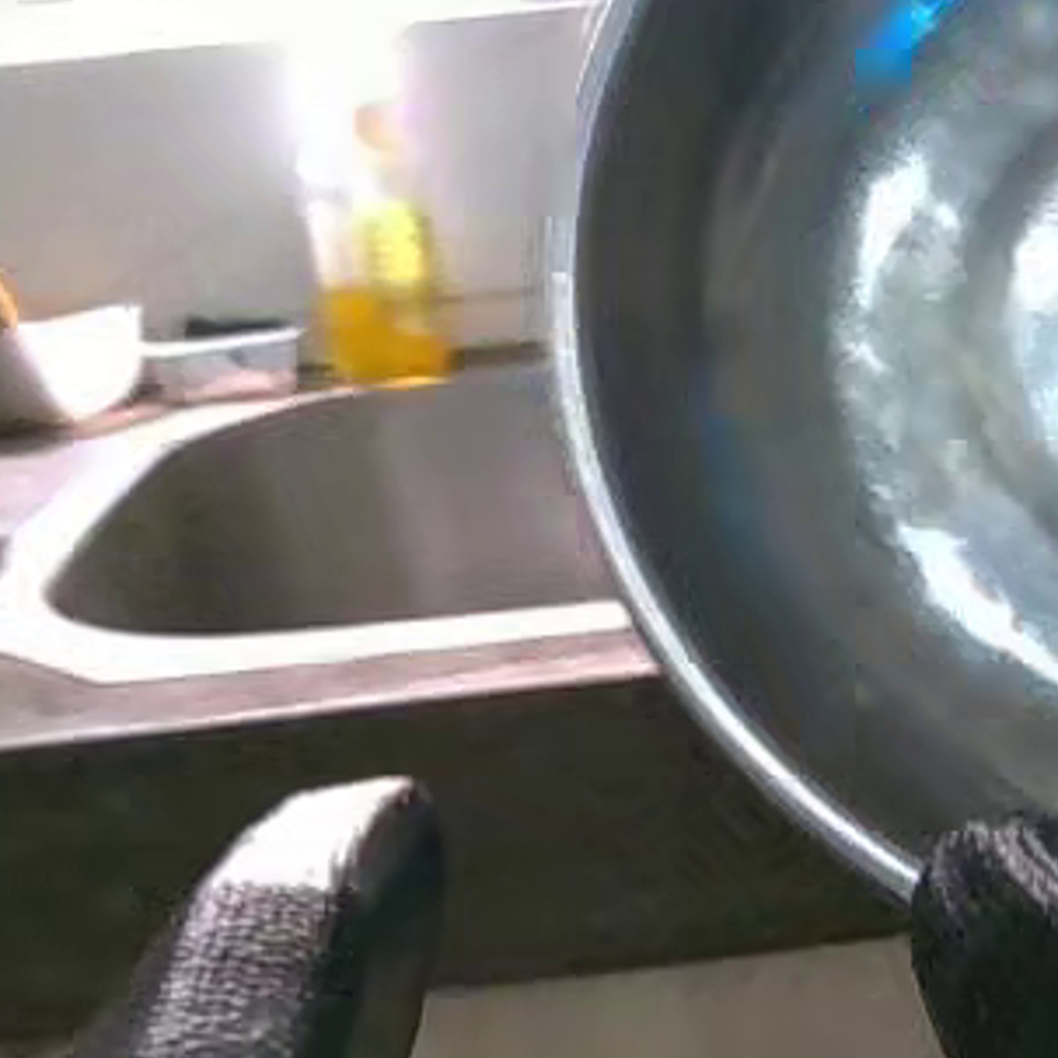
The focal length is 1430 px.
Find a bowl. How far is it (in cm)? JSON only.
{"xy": [43, 371], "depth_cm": 74.4}
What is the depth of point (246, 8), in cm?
87.6
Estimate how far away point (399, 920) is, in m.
0.08
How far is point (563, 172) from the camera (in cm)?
15.4
